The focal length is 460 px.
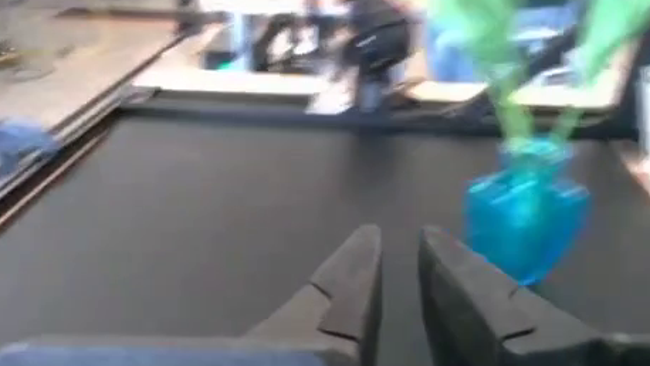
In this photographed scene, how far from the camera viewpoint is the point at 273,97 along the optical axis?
0.714 m

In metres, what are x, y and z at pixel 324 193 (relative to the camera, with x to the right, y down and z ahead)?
(0.000, 0.011, 0.514)

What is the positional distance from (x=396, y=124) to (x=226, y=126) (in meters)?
0.240

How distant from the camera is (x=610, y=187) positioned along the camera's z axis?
51.5 cm

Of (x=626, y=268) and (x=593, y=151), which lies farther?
(x=593, y=151)

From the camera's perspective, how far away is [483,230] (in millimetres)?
363

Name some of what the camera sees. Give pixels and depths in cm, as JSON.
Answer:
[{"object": "blue vase", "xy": [528, 214], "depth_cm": 33.1}]

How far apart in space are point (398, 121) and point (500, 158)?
149 millimetres

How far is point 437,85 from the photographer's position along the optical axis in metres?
0.731

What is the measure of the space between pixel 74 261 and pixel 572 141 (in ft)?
2.000

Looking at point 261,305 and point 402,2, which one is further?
point 402,2

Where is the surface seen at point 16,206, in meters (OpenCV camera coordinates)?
(-0.320, 0.024, 0.503)

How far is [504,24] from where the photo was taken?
0.281 meters

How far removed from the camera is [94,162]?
22.78 inches

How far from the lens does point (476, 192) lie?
1.186 ft

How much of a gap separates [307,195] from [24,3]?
5476 millimetres

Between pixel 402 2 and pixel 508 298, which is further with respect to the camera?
pixel 402 2

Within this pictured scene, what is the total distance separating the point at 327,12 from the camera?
1648mm
